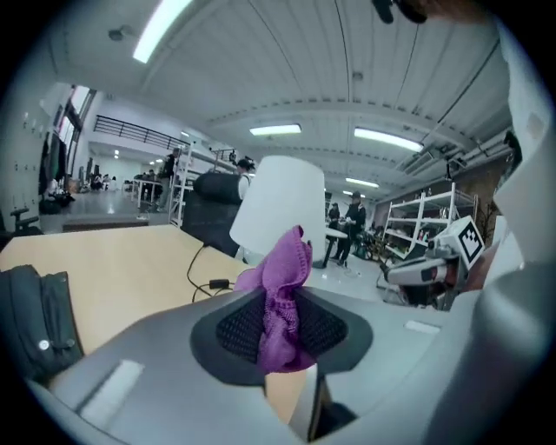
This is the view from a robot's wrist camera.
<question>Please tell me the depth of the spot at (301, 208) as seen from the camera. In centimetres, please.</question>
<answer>Maybe 20.0 centimetres.</answer>
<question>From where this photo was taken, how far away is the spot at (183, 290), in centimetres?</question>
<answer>About 29.0 centimetres.</answer>
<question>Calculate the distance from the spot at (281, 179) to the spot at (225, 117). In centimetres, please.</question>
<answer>Around 364.7 centimetres, point to point.</answer>
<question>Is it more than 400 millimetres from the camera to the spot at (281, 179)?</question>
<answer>Nope.</answer>
